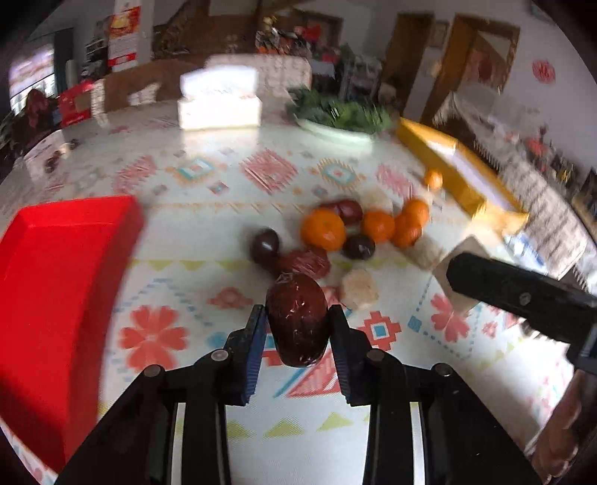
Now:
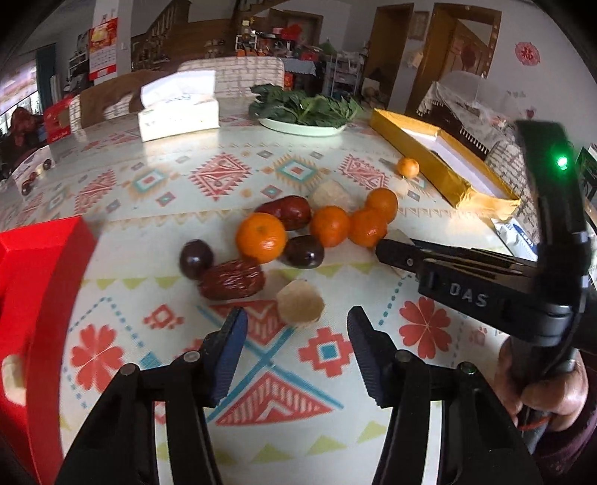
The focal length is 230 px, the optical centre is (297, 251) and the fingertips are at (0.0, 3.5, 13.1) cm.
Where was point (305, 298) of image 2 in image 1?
[365, 284]
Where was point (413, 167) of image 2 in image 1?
[437, 179]
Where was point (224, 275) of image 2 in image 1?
[297, 261]
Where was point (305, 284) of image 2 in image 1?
[364, 272]
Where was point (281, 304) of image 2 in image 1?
[345, 288]
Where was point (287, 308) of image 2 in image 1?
[350, 292]
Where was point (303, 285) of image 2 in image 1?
[362, 273]
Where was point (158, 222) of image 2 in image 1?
[213, 209]
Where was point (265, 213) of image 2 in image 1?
[328, 210]
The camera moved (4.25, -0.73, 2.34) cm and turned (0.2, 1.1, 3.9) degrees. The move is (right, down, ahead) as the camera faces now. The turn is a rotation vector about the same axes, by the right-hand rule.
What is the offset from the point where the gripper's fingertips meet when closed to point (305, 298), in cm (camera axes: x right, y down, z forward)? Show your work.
In image 1: (365, 284)
Lens distortion: small
Without the rotation = (365, 284) rotated by (-0.2, -1.1, -3.9) degrees = (362, 280)
Disparity in x = 362 − 305 = 57 px
Pixels from centre = 362 − 297 = 65 px
Depth = (focal length × move right − pixels from centre × move ahead) ÷ disparity = (230 × 4.25 − 65 × 2.34) ÷ 57 = (977.5 − 152.1) ÷ 57 = 825.4 ÷ 57 = 14.5 cm
Right of the camera = (x − centre x) × depth ÷ focal length = (305 − 297) × 14.5 ÷ 230 = 0.5 cm
Down from the camera = (y − centre y) × depth ÷ focal length = (298 − 251) × 14.5 ÷ 230 = 3.0 cm
From the fingertips = (right, down, depth) − fingertips = (0.5, 3.0, 14.5) − (0.0, 3.5, 13.1) = (0.5, -0.5, 1.4) cm
Between the fingers? no
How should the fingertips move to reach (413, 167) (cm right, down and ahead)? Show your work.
In image 1: (437, 179)
Lens distortion: too large to triangulate
Estimated depth ≈ 27.9 cm
Right of the camera ≈ 16.3 cm
Down from the camera ≈ -11.9 cm
From the fingertips = (right, down, depth) − fingertips = (16.3, -11.9, 27.9) − (0.0, 3.5, 13.1) = (16.3, -15.4, 14.8) cm
Between the fingers? no
